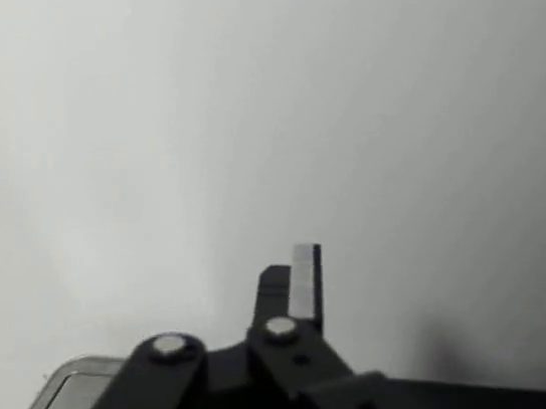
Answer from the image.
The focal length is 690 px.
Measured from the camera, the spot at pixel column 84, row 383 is 314 mm away.
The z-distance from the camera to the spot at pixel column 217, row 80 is 249 mm.
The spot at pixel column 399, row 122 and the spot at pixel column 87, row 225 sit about 144 mm from each other.
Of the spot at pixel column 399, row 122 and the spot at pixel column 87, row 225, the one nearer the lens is the spot at pixel column 399, row 122.
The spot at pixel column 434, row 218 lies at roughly 259 mm from the camera.
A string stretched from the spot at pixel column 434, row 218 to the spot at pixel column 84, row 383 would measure 175 mm.
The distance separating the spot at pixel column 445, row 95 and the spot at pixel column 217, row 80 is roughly 81 mm.
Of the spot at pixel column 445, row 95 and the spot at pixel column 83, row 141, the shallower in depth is the spot at pixel column 445, row 95.
